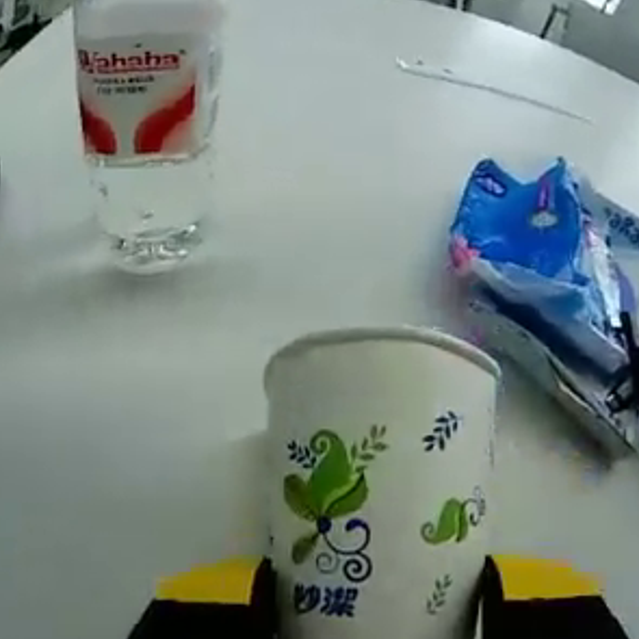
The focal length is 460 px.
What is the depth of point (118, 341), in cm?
16.2
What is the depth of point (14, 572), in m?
0.10
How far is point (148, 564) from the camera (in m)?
0.12
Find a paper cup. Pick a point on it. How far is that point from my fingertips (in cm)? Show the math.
Where the fingertips would meet: pixel (368, 536), depth ≈ 12.4 cm
Paper cup: pixel (380, 412), depth ≈ 9.4 cm
Ahead = object depth − fingertip depth = 9.4 − 12.4 = -3.0 cm
Right of the fingertips ≈ 0.3 cm
Down from the fingertips ≈ -4.0 cm
Total distance = √(ahead² + right² + down²) = √((-3.0)² + 0.3² + (-4.0)²) = 5.0 cm
